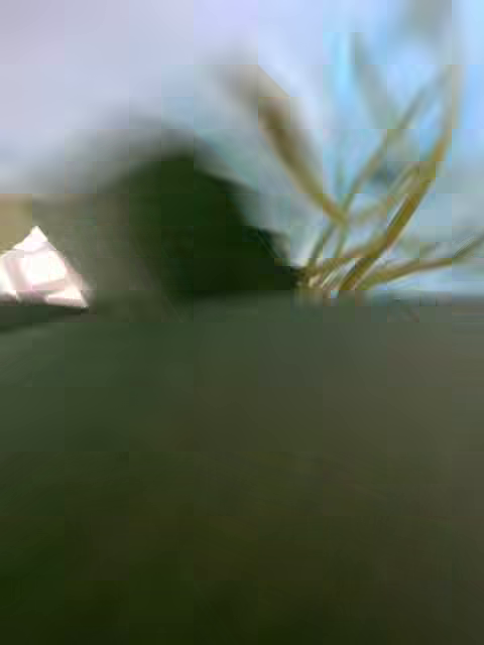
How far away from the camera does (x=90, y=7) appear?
19.0 cm

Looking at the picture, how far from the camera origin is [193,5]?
20.5cm

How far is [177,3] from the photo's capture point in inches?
8.00

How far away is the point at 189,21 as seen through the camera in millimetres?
212
